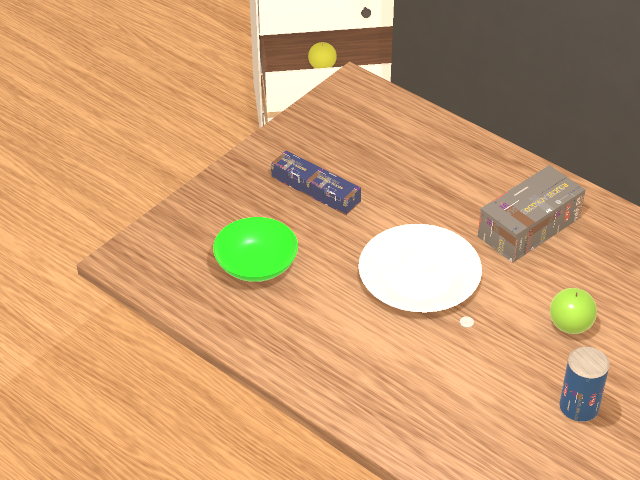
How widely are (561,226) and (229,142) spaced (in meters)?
1.67

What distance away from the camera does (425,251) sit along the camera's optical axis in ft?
8.18

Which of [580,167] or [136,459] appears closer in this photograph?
[580,167]

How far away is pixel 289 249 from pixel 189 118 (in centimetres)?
169.7

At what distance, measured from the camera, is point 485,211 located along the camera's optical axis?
97.15 inches

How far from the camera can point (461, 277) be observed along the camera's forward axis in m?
2.44

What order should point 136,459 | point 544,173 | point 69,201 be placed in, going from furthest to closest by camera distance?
point 69,201
point 136,459
point 544,173

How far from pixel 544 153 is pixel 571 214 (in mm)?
419

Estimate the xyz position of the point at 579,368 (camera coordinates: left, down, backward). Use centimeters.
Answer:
(-41.5, 20.6, -213.9)

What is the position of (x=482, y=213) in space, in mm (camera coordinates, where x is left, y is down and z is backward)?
(-301, -49, -2478)

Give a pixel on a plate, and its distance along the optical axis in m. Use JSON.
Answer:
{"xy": [420, 268], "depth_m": 2.463}

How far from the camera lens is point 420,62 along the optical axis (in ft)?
9.92

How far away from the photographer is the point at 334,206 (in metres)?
2.58

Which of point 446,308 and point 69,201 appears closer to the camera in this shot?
point 446,308

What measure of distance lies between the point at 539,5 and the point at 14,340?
162.2 cm

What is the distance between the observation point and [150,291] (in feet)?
7.97

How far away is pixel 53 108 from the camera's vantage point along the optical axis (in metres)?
4.13

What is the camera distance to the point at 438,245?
2.50 m
